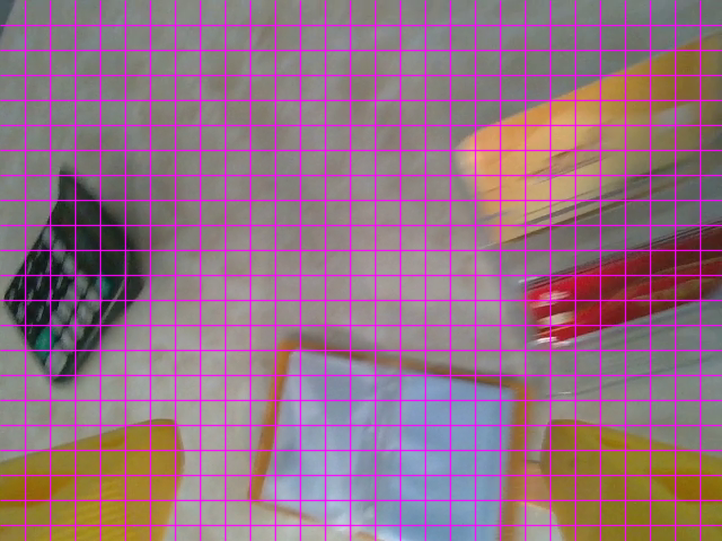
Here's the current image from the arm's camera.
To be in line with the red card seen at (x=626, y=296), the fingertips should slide 12 centimeters right.
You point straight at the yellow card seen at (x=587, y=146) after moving 9 centimeters right and 4 centimeters up.
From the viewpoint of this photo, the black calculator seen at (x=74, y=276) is 35 centimeters away.
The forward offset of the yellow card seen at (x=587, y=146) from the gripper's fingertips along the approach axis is 11 centimeters.
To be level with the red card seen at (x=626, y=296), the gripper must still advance 10 centimeters.
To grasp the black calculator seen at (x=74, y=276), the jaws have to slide left.
